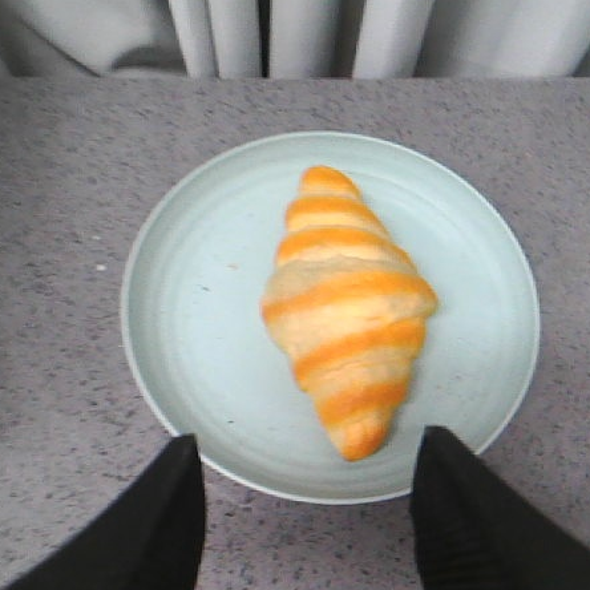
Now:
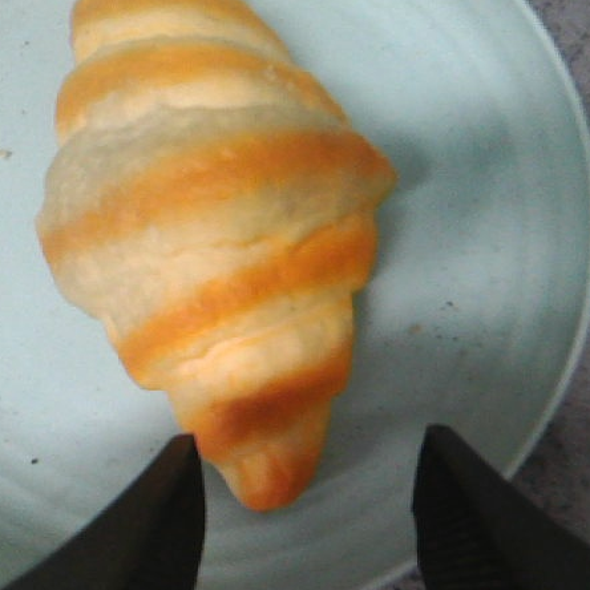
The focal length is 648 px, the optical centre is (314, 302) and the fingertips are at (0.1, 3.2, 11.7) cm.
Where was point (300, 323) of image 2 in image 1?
[388, 362]
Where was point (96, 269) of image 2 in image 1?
[297, 322]
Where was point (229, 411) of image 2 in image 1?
[348, 397]
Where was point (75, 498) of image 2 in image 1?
[250, 443]
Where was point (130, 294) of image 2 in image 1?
[311, 335]
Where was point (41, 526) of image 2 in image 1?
[233, 452]
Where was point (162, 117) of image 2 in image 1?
[339, 259]
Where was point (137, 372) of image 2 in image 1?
[302, 377]
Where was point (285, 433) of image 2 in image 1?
[372, 415]
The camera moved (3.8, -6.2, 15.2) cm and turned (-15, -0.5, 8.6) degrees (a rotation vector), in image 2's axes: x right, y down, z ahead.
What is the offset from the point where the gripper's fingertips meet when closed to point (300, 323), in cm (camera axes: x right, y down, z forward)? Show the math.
Same point in image 1: (388, 362)
Lens distortion: small
Corrected for the turn = (388, 362) rotated by (15, 0.5, -8.6) degrees = (390, 179)
Disparity in y = 179 - 323 = -144 px
Pixels from centre = 179 - 302 = -123 px
Depth = (focal length · move down - pixels from centre · move ahead) / disparity = (648 · (-6.2) - (-123) · 15.2) / (-144) = (-4017.6 - (-1869.6)) / (-144) = -2148 / (-144) = 14.9 cm
Right of the camera = (x - centre x) · depth / focal length = (300 - 314) · 14.9 / 648 = -0.3 cm
Down from the camera = (y - centre y) · depth / focal length = (323 - 302) · 14.9 / 648 = 0.5 cm
Offset = (right, down, depth) - fingertips = (-0.3, 0.5, 14.9) - (0.1, 3.2, 11.7) = (-0.4, -2.7, 3.2) cm
Would the fingertips close on that exact spot? no
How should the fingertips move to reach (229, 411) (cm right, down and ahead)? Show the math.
Same point in image 1: (348, 397)
Lens distortion: small
Corrected for the turn = (348, 397) rotated by (15, 0.5, -8.6) degrees = (355, 220)
Disparity in y = 220 - 411 = -191 px
Pixels from centre = 220 - 302 = -82 px
Depth = (focal length · move down - pixels from centre · move ahead) / disparity = (648 · (-6.2) - (-82) · 15.2) / (-191) = (-4017.6 - (-1246.4)) / (-191) = -2771.2 / (-191) = 14.5 cm
Right of the camera = (x - centre x) · depth / focal length = (229 - 314) · 14.5 / 648 = -1.9 cm
Down from the camera = (y - centre y) · depth / focal length = (411 - 302) · 14.5 / 648 = 2.4 cm
Offset = (right, down, depth) - fingertips = (-1.9, 2.4, 14.5) - (0.1, 3.2, 11.7) = (-2.0, -0.8, 2.8) cm
Would the fingertips close on that exact spot? no
